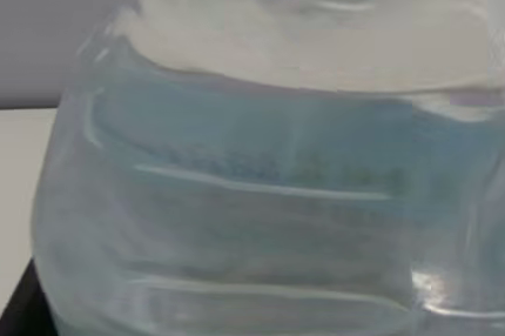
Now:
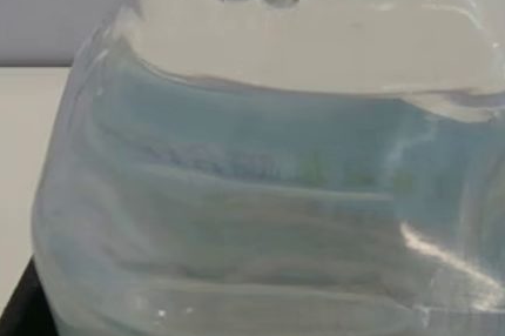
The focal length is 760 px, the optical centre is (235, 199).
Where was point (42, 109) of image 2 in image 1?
out of view
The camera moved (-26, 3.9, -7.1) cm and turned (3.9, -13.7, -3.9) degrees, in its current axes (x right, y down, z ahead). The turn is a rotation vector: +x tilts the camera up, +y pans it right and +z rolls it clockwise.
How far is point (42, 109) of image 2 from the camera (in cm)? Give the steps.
Match in image 1: out of view, so can't triangulate
Depth ~ 35.6 cm
